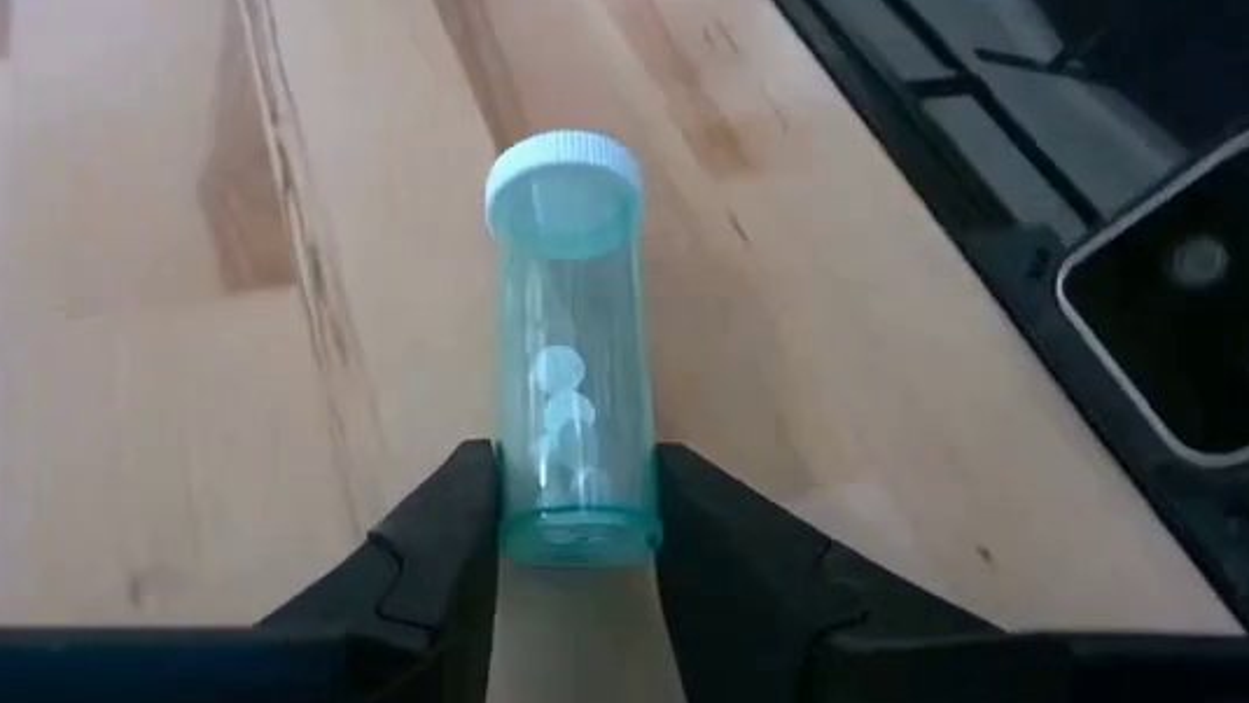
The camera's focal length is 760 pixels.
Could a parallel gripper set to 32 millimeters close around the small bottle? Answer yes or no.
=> yes
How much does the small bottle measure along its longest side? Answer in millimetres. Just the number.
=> 63
